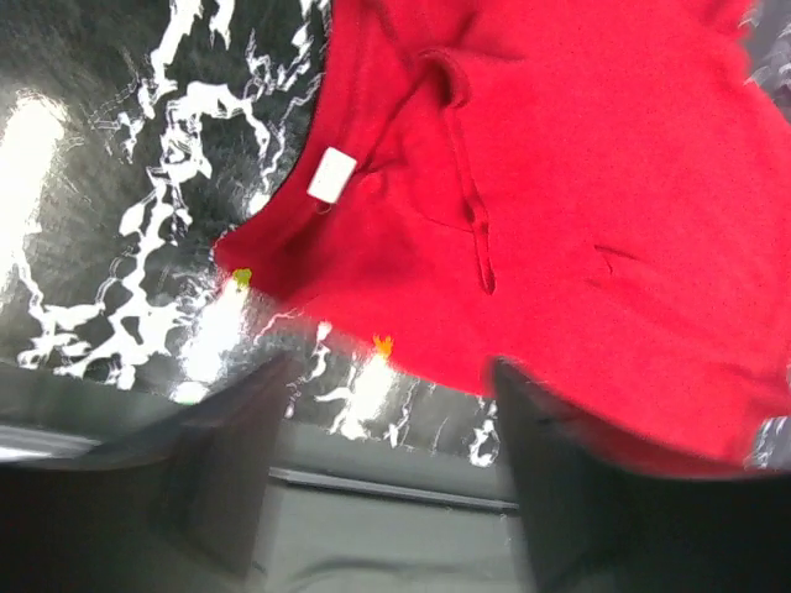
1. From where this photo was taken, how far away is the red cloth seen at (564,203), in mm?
Around 334 mm.
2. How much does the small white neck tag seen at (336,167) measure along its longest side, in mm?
27 mm end to end.
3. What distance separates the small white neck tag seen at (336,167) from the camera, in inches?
It's 10.0 in away.
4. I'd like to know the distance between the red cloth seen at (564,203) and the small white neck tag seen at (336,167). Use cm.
Roughly 16.8 cm.
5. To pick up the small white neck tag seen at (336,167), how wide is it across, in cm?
Something like 1.7 cm.
